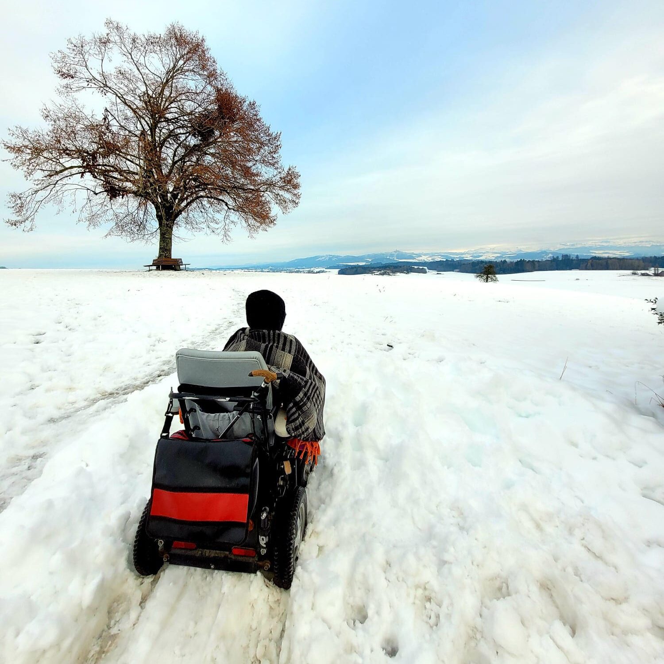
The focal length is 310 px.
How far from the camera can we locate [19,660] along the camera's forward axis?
5.91 ft

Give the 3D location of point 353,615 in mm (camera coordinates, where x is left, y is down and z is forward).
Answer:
(-147, 1944, 2135)

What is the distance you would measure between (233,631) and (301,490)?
3.09 ft

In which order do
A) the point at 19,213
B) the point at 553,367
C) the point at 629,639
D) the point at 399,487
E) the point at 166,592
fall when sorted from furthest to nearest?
the point at 19,213, the point at 553,367, the point at 399,487, the point at 166,592, the point at 629,639

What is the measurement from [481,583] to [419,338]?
214 inches

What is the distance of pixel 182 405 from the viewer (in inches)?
96.3

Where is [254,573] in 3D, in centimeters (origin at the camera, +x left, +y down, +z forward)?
(57, 178, 229)

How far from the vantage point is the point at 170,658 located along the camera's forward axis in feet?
6.35

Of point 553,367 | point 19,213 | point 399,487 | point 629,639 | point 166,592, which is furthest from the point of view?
point 19,213

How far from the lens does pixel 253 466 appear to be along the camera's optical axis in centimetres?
204

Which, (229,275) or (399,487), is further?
(229,275)

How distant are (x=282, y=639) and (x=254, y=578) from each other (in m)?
0.43

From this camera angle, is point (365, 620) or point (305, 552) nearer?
point (365, 620)

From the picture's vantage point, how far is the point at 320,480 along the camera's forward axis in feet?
10.7

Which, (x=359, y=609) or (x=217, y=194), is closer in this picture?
(x=359, y=609)

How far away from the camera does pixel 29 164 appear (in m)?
14.5

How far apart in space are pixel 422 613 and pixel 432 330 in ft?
21.0

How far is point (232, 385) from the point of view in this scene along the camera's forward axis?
231cm

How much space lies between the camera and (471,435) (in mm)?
3643

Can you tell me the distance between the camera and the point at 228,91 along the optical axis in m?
18.2

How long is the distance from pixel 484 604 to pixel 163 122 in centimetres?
2367

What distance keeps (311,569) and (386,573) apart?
56 centimetres

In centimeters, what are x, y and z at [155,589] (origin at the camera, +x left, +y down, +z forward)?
(130, 189, 229)
